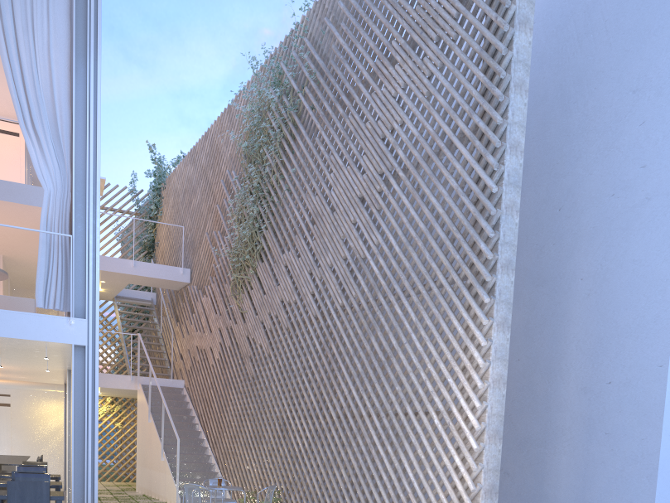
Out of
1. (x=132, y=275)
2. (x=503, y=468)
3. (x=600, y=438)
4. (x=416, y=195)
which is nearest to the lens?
(x=600, y=438)

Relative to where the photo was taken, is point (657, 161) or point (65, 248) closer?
point (657, 161)

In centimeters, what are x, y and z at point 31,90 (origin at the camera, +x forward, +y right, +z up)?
(494, -186, 90)

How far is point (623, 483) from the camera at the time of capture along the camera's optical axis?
12.5 feet

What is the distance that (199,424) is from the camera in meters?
7.75

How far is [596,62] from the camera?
5001 millimetres

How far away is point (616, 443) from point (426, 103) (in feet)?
7.59

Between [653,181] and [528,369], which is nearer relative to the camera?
[653,181]

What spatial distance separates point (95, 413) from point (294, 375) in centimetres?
188

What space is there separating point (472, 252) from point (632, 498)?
168 cm

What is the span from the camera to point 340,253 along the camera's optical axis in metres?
5.34

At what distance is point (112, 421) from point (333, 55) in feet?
20.2

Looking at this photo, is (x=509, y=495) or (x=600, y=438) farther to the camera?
(x=509, y=495)

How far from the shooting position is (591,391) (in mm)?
4264

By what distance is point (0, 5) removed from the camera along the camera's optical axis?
16.5 feet

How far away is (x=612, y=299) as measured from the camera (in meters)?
4.32

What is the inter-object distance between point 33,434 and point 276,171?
5.42 metres

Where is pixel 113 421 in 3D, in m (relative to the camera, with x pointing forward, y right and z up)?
(9.84, -3.23, -2.33)

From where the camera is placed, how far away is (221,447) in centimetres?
707

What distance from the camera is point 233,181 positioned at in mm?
7722

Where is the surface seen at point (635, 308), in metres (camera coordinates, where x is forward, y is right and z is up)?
(4.12, 1.75, -0.31)

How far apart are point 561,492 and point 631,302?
49.1 inches

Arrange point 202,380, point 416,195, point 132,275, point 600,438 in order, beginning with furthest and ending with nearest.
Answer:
1. point 132,275
2. point 202,380
3. point 416,195
4. point 600,438
